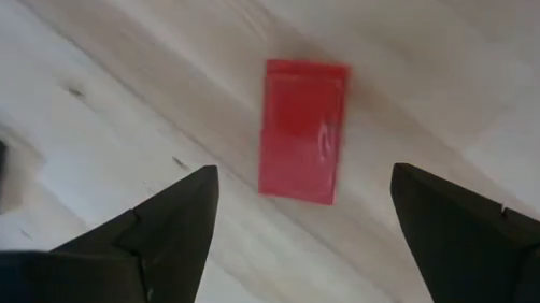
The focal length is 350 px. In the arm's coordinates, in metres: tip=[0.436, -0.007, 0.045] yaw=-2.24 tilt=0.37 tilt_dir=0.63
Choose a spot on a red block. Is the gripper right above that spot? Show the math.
Red block: at (304, 84)
Going straight down, the gripper lands at: (335, 142)
Offset right in the image ≈ -0.013 m
Offset up in the image ≈ 0.024 m
Image right, in the arm's axes = (cos(yaw), sin(yaw)) = (cos(-2.24), sin(-2.24)) = (-0.620, -0.784)
Image up, in the arm's axes = (-sin(yaw), cos(yaw)) = (0.784, -0.620)
Move = offset right × image right + offset up × image up = -0.013 × (-0.620, -0.784) + 0.024 × (0.784, -0.620) = (0.027, -0.005) m
Goal = tip + move = (0.436, -0.007) + (0.027, -0.005) = (0.463, -0.012) m
Length of the move = √(0.027² + (-0.005)²) = 0.027 m
Lined up (within 0.02 m)? 0.027 ≥ 0.02, so no
